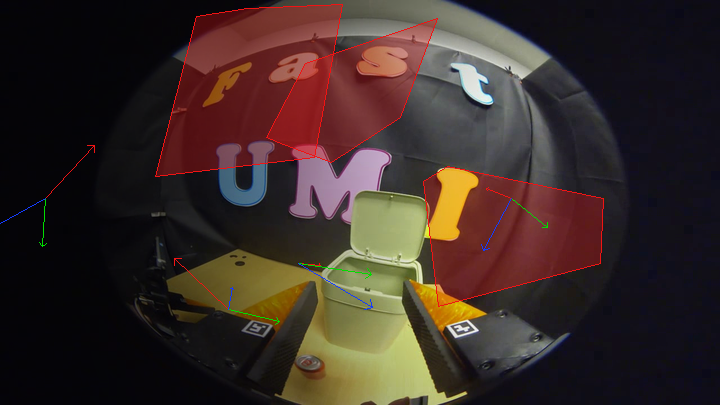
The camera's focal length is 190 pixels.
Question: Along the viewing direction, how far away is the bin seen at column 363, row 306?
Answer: Roughly 28.0 centimeters from the viewpoint.

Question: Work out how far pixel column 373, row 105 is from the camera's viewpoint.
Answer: Around 53.0 centimeters.

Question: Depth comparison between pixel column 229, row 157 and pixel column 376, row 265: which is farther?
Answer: I'd go with pixel column 229, row 157.

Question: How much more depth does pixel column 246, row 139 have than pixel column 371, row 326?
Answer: Close to 27.6 centimeters.

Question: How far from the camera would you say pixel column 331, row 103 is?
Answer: 53.6 centimeters from the camera.

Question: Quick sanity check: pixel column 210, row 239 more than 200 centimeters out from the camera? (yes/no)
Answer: no

